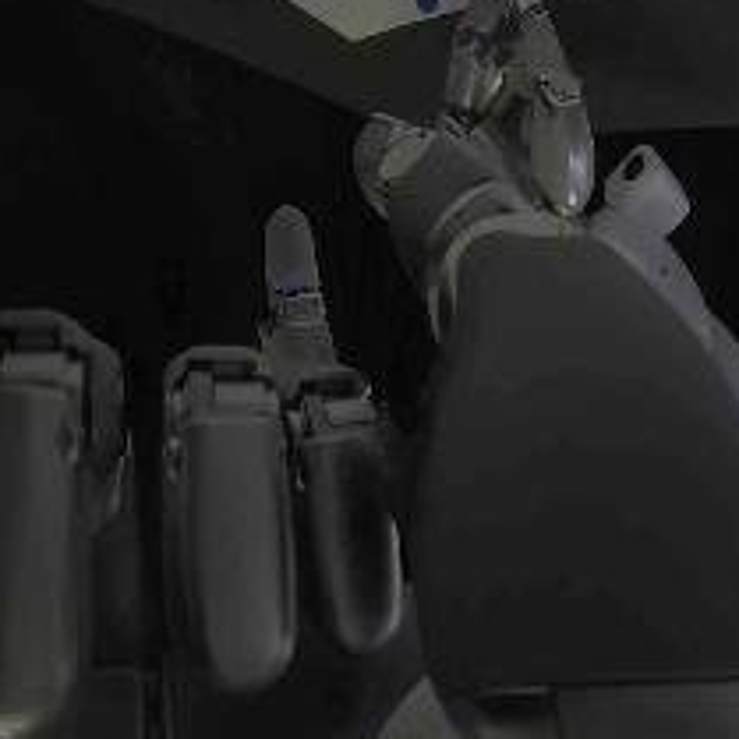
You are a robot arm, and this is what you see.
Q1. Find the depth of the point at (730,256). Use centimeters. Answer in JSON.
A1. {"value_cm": 124.7}

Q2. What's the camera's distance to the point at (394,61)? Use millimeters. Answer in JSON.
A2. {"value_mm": 474}

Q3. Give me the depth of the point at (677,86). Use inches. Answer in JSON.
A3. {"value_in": 18.3}

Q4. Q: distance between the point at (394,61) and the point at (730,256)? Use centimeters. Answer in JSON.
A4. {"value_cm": 137.3}

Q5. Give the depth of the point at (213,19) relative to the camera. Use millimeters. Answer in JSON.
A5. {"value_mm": 368}

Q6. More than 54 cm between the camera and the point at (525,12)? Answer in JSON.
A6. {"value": false}

